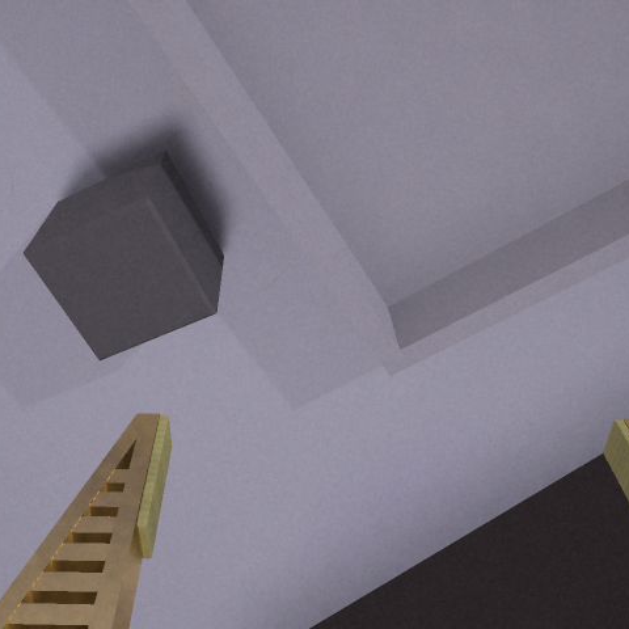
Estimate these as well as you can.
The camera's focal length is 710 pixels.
Input: How far apart are the jaw tips and the block at (130, 257)? Tell me briefly.
Output: My estimate: 10.3 centimeters.
Input: How far apart are the jaw tips and point (395, 258)? Tell me briefly.
Output: My estimate: 12.6 centimeters.
Input: How far apart are the jaw tips and point (434, 535)? Tell me briefly.
Output: My estimate: 21.3 centimeters.
Input: How far apart are the jaw tips and point (210, 388)? Tell me briefly.
Output: My estimate: 15.6 centimeters.
